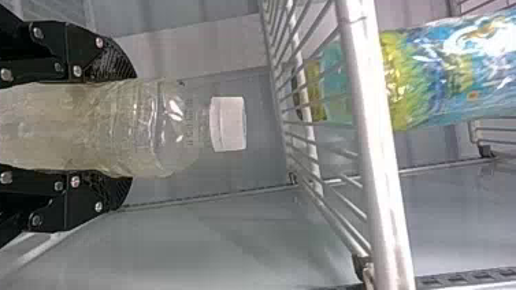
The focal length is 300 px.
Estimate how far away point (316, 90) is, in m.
0.294
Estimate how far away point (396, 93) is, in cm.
16.4
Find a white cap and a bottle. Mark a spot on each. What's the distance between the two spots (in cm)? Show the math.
White cap: pixel (226, 107), depth ≈ 15.7 cm
Bottle: pixel (132, 127), depth ≈ 14.0 cm
Offset in the image plane ≈ 4.6 cm
Depth offset = 15.7 - 14.0 = 1.7 cm
Distance = sqrt(offset in the image plane^2 + depth offset^2) = sqrt(4.6^2 + 1.7^2) = 4.9 cm
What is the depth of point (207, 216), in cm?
36.5
